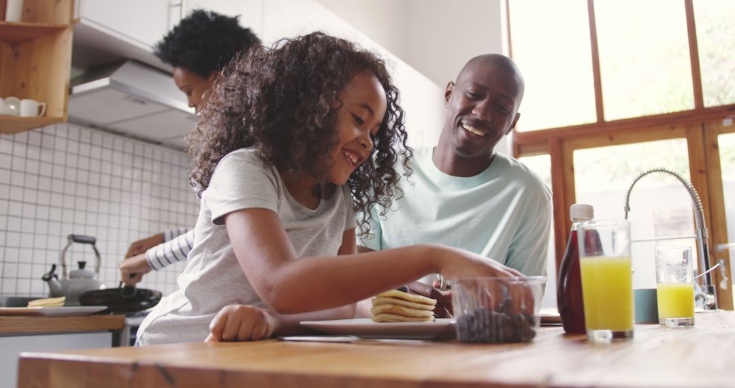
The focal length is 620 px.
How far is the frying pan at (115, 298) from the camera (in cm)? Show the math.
Opposite edges: (78, 298), (161, 298)
Real size ≈ 27.7 cm
Apparent size = 161 − 78 = 83 px
Distance from the camera = focal length × real size / apparent size = 620 × 27.7 / 83 = 206.9 cm
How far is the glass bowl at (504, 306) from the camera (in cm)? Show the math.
Opposite edges: (453, 309), (539, 309)
Real size ≈ 9.6 cm
Apparent size = 539 − 453 = 86 px
Distance from the camera = focal length × real size / apparent size = 620 × 9.6 / 86 = 69.2 cm
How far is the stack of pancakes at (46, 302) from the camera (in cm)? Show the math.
Opposite edges: (27, 304), (64, 301)
Real size ≈ 12.1 cm
Apparent size = √((64 − 27)² + (304 − 301)²) = 37 px
Distance from the camera = focal length × real size / apparent size = 620 × 12.1 / 37 = 202.8 cm
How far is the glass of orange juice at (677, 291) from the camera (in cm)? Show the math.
Opposite edges: (673, 246), (676, 326)
Real size ≈ 14.5 cm
Apparent size = √((676 − 673)² + (326 − 246)²) = 80 px
Distance from the camera = focal length × real size / apparent size = 620 × 14.5 / 80 = 112.4 cm
